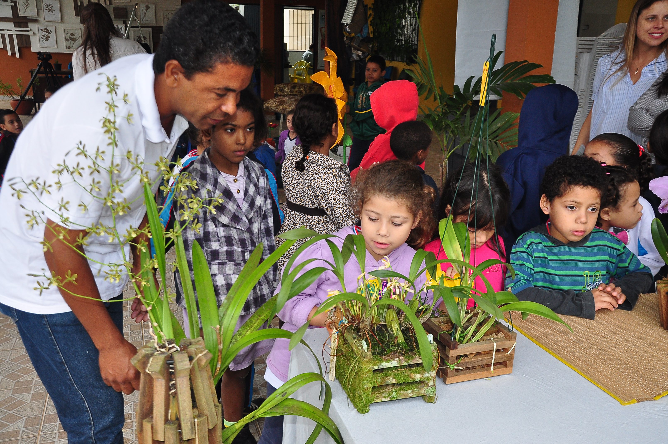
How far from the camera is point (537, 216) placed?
217cm

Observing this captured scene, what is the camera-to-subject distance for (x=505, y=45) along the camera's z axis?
12.1ft

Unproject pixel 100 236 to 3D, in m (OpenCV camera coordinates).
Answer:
(-0.49, 0.03, 1.00)

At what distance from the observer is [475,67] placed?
136 inches

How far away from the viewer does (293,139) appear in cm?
380

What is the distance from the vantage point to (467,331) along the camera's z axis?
1.06 m

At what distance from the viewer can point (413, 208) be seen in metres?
1.50

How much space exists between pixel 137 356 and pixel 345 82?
18.7 feet

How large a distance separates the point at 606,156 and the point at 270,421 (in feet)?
5.73

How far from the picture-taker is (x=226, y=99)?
1.01 metres

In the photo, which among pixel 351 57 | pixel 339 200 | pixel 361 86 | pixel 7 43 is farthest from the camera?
pixel 7 43

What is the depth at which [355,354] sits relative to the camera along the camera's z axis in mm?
957

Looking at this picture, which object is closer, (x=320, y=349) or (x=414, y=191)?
(x=320, y=349)

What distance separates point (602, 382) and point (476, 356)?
0.94 feet

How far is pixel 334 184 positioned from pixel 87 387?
56.7 inches

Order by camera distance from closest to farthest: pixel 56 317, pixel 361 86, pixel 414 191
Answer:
1. pixel 56 317
2. pixel 414 191
3. pixel 361 86

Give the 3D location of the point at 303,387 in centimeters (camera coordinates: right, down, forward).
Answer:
(-8, 41, 119)

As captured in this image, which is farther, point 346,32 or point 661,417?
point 346,32

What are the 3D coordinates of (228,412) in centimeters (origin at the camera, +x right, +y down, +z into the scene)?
(-39, 70, 175)

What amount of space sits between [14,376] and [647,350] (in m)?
2.58

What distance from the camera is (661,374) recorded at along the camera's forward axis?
3.64 ft

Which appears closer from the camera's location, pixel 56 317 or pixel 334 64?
pixel 56 317

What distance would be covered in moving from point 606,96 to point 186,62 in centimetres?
258
